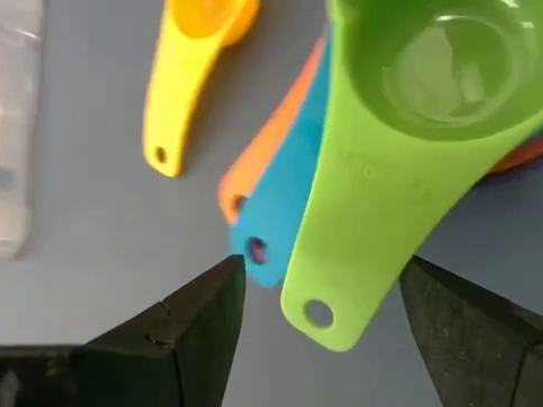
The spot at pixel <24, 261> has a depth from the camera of 29 cm.
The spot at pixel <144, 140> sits 24 cm from the camera.
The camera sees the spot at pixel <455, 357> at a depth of 7 cm.
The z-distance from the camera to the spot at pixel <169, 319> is 7 cm.
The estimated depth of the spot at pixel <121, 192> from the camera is 25 cm.
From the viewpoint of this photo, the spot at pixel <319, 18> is 19 cm away.
